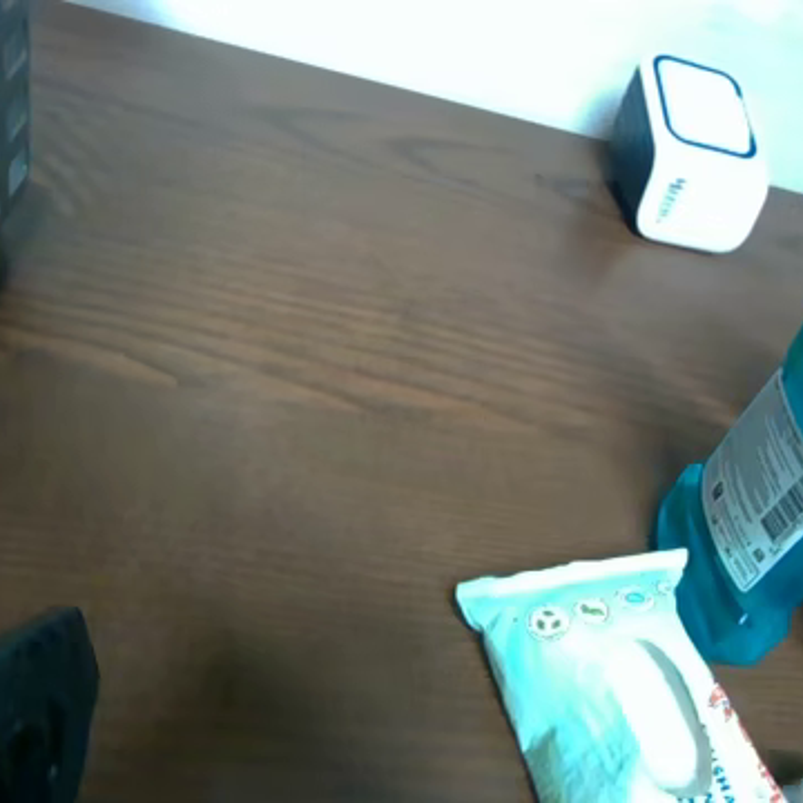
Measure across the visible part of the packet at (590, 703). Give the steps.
Actual span ~ 6.1 cm
Edge pixels: (516, 733), (701, 660)
Apparent span = sqrt((701 - 516)**2 + (733 - 660)**2) = 199 px
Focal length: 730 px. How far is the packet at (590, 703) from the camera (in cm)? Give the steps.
Distance = focal length * actual span / apparent span = 730 * 6.1 / 199 = 22.4 cm
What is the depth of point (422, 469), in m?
0.293
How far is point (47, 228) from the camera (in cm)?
32.6
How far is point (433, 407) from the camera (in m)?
0.320
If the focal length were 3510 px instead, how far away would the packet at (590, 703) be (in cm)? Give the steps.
Distance = focal length * actual span / apparent span = 3510 * 6.1 / 199 = 107.6 cm
